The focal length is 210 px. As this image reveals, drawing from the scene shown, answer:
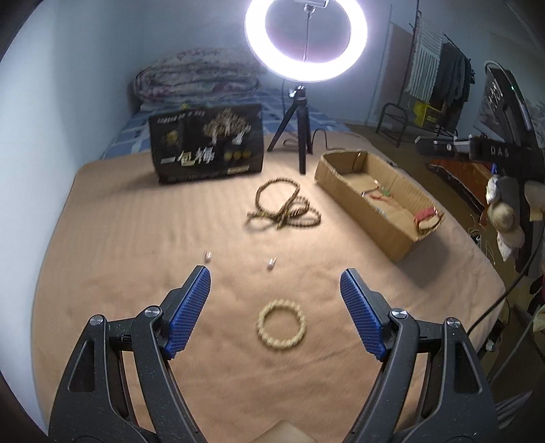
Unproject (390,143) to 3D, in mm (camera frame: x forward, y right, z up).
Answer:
(1737, 1142, 695)

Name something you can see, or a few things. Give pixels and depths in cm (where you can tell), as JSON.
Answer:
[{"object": "tan blanket", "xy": [136, 245], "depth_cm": 28.1}, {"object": "pale beaded bracelet", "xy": [281, 324]}, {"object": "tangled brown bead necklace", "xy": [284, 210]}, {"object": "cardboard box", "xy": [378, 218], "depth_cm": 30.6}]

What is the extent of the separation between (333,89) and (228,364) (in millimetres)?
2134

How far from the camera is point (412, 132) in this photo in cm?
212.7

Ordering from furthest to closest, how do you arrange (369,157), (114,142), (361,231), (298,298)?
(114,142) → (369,157) → (361,231) → (298,298)

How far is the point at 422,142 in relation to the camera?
0.162 metres

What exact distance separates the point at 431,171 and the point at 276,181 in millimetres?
1735

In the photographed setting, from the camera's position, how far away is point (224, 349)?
7.78 inches

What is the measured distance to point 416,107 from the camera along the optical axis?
1661mm

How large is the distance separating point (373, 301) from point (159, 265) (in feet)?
0.920

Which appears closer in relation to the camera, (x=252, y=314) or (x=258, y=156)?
(x=252, y=314)

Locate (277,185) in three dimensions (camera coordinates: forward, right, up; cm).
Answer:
(43.5, 0.8, 6.1)

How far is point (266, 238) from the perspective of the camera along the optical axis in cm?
32.5

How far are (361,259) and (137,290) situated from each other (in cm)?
33.7

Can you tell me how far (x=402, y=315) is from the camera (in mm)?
68

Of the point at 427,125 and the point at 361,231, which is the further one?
the point at 427,125

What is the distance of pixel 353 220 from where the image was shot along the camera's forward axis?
1.218 ft

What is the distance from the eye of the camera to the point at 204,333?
0.686ft
